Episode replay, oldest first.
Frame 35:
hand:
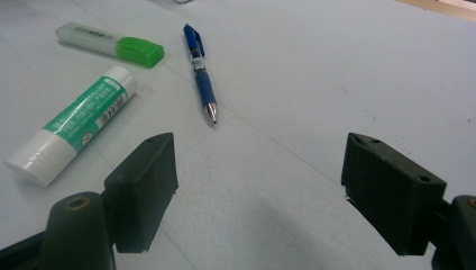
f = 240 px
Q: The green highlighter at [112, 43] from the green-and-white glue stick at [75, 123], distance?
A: around 0.113 m
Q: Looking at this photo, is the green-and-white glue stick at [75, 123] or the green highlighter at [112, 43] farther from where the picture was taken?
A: the green highlighter
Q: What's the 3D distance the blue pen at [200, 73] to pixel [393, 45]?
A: around 0.207 m
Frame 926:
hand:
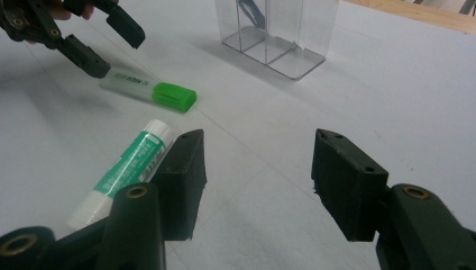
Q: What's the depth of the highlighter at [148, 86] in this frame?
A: around 0.252 m
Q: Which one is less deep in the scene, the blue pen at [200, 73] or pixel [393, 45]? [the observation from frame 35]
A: the blue pen at [200, 73]
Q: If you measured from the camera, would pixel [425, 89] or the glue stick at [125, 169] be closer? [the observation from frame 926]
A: the glue stick at [125, 169]
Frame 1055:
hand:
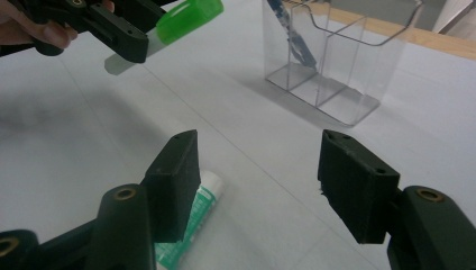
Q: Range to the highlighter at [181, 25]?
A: around 0.147 m
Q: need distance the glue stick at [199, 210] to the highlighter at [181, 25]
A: around 0.121 m
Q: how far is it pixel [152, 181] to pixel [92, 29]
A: around 0.141 m
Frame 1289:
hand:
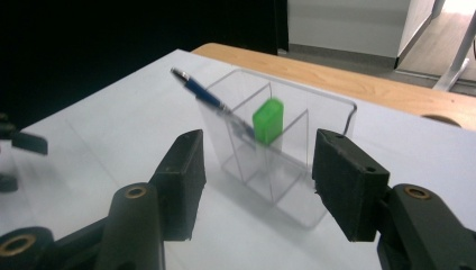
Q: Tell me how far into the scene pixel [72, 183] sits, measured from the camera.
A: around 0.322 m
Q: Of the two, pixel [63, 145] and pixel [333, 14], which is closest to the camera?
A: pixel [63, 145]
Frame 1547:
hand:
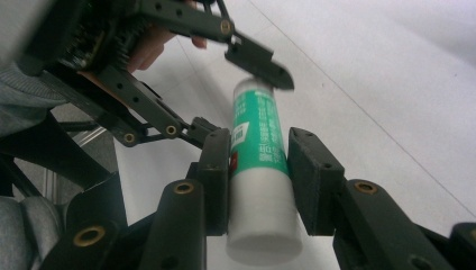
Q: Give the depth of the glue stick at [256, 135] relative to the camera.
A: around 0.095 m
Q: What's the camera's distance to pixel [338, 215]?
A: around 0.071 m
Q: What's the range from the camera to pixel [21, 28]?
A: around 0.096 m
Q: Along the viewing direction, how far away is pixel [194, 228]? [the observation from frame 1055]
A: around 0.166 m
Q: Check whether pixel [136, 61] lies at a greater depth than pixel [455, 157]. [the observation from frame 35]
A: yep
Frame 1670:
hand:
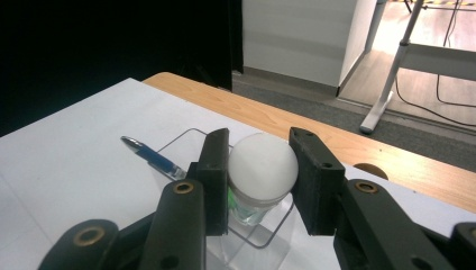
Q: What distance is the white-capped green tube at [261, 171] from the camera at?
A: around 0.088 m
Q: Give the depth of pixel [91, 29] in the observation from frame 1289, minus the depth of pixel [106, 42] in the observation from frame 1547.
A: 0.813 m
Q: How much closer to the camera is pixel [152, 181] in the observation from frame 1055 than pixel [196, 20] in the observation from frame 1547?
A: 0.053 m
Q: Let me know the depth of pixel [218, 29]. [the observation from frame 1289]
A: around 1.426 m
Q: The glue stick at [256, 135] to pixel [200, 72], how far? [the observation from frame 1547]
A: around 0.172 m
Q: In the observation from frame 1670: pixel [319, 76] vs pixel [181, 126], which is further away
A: pixel [319, 76]
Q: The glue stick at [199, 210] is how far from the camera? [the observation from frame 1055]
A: around 0.171 m
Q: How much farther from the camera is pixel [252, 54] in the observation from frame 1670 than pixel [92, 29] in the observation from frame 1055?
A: 1.709 m
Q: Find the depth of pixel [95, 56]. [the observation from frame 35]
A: around 0.242 m
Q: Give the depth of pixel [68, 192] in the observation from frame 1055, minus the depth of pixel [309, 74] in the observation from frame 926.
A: -0.045 m
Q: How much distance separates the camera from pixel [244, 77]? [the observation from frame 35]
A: around 0.222 m
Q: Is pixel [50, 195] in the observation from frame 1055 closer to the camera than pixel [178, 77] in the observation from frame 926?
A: yep
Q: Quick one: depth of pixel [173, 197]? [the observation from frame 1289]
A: around 0.072 m
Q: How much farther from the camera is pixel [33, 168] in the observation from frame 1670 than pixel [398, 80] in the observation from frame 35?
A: 0.146 m
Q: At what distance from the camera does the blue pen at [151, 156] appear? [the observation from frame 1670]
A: around 0.213 m
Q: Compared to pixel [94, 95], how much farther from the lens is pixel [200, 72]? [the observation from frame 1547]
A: around 0.124 m
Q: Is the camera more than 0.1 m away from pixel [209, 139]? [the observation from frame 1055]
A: yep
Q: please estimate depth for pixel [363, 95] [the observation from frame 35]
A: around 0.208 m
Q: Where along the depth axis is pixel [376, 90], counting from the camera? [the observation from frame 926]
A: around 0.241 m
